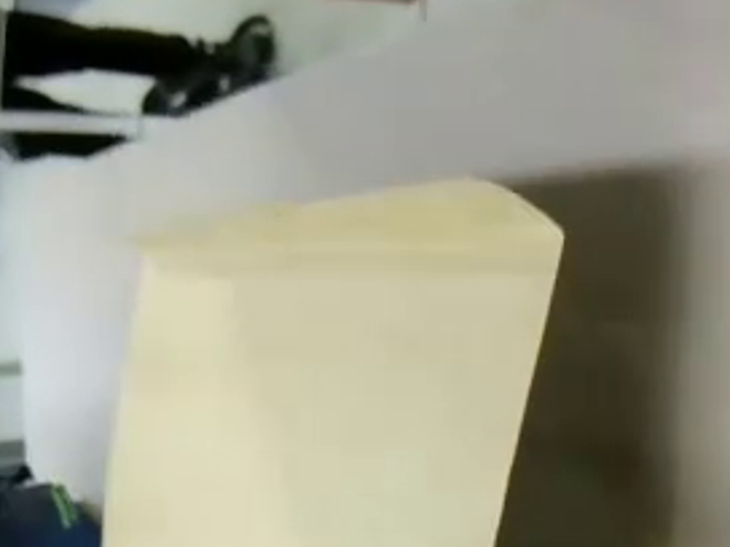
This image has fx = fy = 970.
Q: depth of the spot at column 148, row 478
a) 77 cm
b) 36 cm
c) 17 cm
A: b
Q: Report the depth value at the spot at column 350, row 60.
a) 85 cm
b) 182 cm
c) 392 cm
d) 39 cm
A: d
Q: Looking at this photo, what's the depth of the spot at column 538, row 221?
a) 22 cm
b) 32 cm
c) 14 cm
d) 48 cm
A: a
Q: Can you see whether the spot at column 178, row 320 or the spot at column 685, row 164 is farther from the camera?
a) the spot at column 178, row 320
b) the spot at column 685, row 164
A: a
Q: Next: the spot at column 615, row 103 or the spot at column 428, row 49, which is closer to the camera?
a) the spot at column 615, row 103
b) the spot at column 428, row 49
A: a
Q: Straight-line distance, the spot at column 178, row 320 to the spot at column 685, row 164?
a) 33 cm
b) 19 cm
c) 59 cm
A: b
